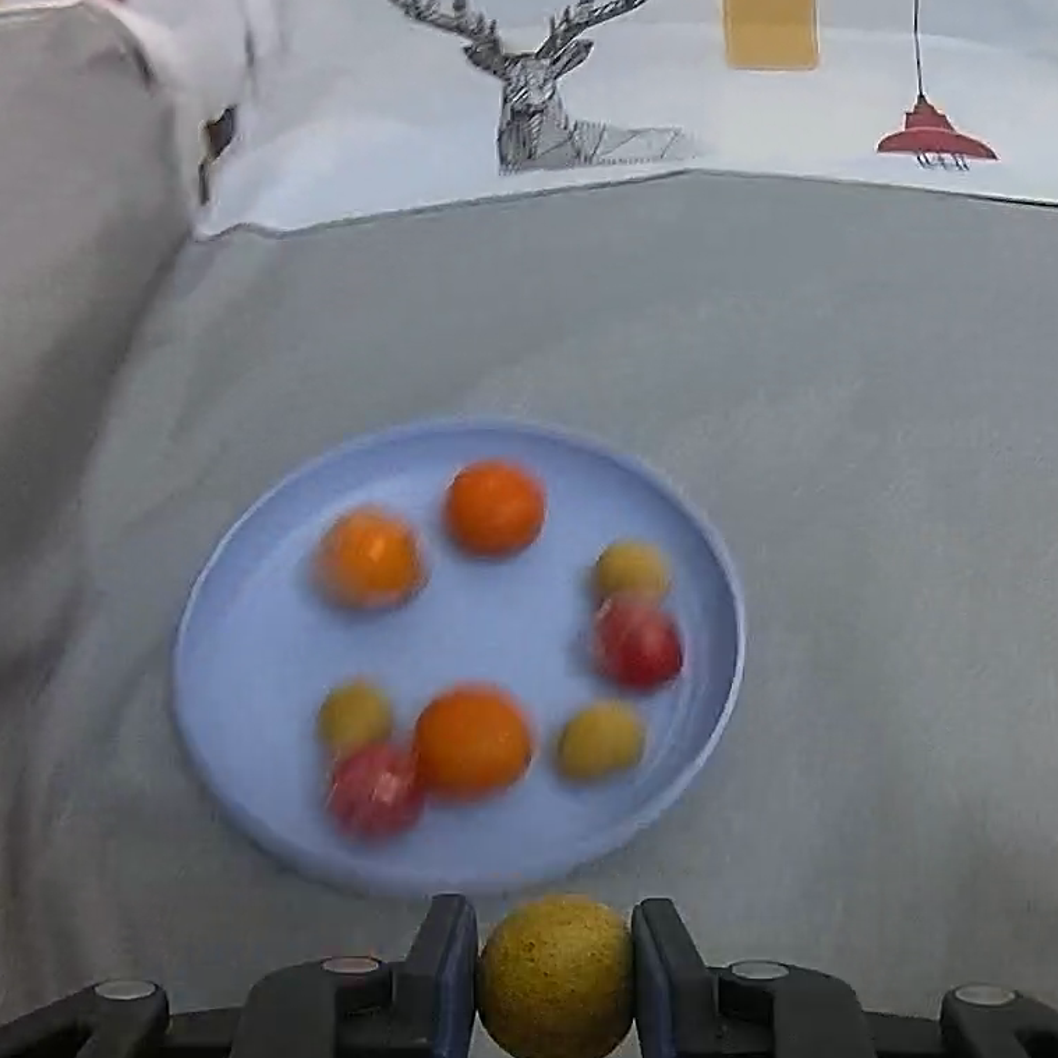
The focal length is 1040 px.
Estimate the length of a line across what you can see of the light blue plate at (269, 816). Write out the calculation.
Physical span ~ 19.7 cm
Edge pixels: (172, 659), (743, 659)
Span in the image = 743 - 172 = 571 px
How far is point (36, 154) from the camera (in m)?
0.36
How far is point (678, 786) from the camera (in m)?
0.32
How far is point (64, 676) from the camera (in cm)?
36.2
